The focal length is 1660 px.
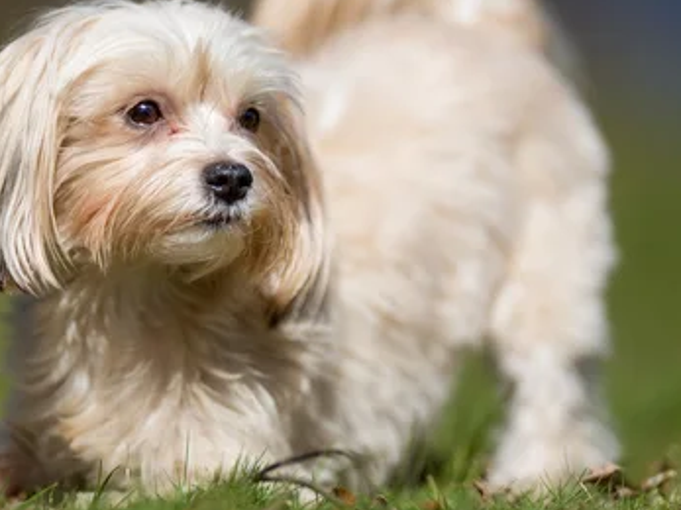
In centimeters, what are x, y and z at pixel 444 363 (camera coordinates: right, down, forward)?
(31, 32, 497)

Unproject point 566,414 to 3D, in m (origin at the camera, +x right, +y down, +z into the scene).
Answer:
(0.70, 0.49, 5.18)

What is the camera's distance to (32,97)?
12.3ft

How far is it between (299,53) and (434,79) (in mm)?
612

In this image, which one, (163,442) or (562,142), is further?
(562,142)

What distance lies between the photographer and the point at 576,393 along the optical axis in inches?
207

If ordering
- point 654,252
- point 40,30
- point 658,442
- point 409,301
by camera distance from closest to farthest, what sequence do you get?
point 40,30, point 409,301, point 658,442, point 654,252

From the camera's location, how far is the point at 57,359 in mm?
3994

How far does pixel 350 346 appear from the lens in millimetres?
4518

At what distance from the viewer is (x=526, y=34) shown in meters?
5.78

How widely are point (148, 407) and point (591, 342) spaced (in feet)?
6.15

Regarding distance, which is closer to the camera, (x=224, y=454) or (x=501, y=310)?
(x=224, y=454)

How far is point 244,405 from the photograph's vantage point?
4.04m

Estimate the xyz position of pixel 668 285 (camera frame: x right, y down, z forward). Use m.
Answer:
(2.27, 0.21, 11.63)

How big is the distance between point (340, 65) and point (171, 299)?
147cm

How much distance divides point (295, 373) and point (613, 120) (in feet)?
51.7

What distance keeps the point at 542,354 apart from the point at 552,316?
12 cm

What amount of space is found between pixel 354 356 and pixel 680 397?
7.32 feet

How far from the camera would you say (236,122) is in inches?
156

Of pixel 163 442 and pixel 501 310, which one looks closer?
pixel 163 442

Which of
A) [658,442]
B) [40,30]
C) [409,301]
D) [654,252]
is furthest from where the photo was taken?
[654,252]

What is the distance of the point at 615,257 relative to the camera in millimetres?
5661

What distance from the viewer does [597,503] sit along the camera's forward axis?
372 cm
